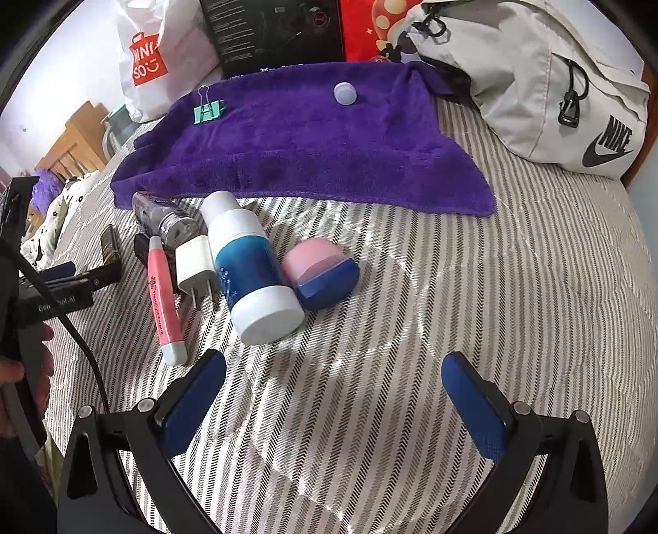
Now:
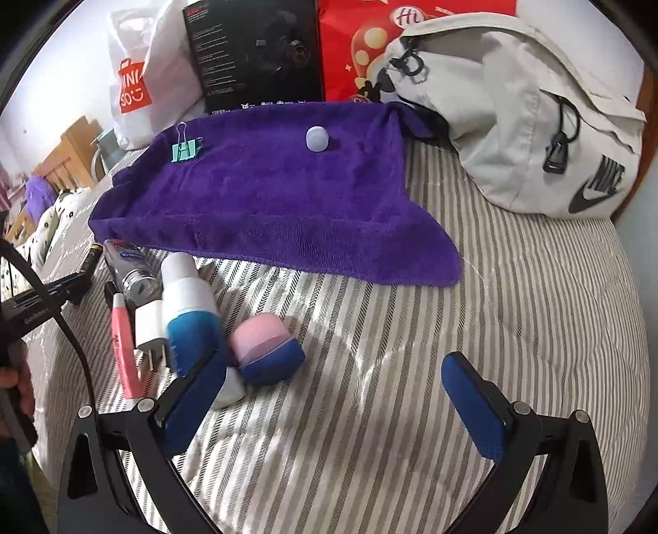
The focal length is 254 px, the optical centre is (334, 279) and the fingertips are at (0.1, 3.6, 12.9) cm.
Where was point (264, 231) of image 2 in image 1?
[311, 163]
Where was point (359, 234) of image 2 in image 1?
[406, 162]
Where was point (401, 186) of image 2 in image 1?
[435, 128]
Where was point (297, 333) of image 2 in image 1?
[352, 253]
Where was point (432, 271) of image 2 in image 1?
[471, 201]
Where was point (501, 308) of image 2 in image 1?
[532, 240]
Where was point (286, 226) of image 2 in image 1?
[332, 158]
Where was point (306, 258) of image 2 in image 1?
[354, 189]
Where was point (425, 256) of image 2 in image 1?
[465, 187]
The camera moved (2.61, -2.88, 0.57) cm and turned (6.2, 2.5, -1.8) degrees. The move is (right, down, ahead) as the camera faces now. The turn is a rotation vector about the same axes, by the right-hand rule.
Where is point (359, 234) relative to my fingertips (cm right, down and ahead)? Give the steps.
Match in image 1: (406, 162)
Lens distortion: too large to triangulate
Depth ~ 14.0 cm
Right of the camera = (x - centre x) * depth / focal length = (359 - 334) * 14.0 / 254 = 1.4 cm
Down from the camera = (y - centre y) * depth / focal length = (234 - 279) * 14.0 / 254 = -2.5 cm
From the fingertips = (right, down, depth) - fingertips = (1.4, -2.5, 14.0) - (0.1, 3.6, 12.9) = (1.3, -6.1, 1.1) cm
Between the fingers? no
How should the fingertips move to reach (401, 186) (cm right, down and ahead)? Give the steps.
Match in image 1: (435, 128)
Lens distortion: too large to triangulate
Depth ~ 16.0 cm
Right of the camera ~ 4.6 cm
Down from the camera ~ -6.3 cm
From the fingertips = (right, down, depth) - fingertips = (4.6, -6.3, 16.0) - (0.1, 3.6, 12.9) = (4.5, -9.9, 3.1) cm
Between the fingers? no
